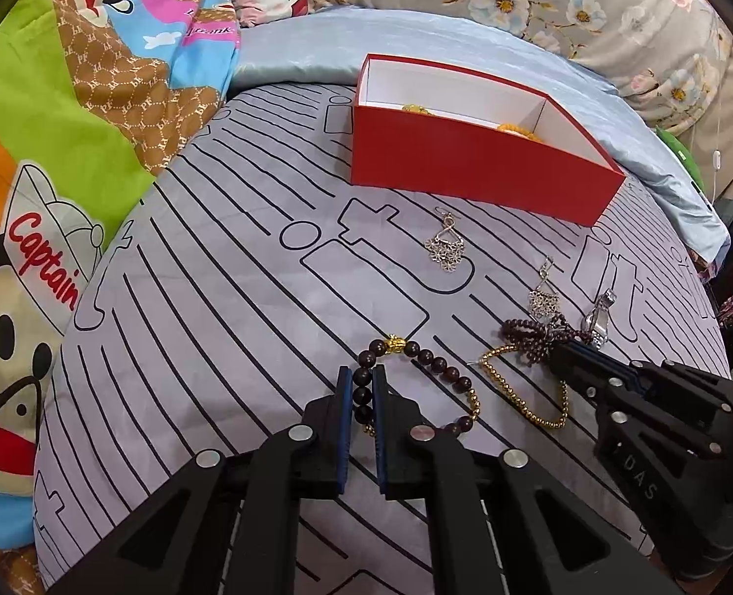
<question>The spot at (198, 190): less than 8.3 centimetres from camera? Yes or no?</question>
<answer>no</answer>
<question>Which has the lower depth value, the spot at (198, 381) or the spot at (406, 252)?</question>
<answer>spot at (198, 381)</answer>
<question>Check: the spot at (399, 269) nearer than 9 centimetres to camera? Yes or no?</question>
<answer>no</answer>
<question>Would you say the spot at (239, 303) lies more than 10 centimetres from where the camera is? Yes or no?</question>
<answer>yes</answer>
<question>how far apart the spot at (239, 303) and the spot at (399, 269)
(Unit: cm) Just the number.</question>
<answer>9.4</answer>
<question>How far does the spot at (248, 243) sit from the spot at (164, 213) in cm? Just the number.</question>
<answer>8.6</answer>
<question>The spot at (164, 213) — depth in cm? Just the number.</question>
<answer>18.7</answer>
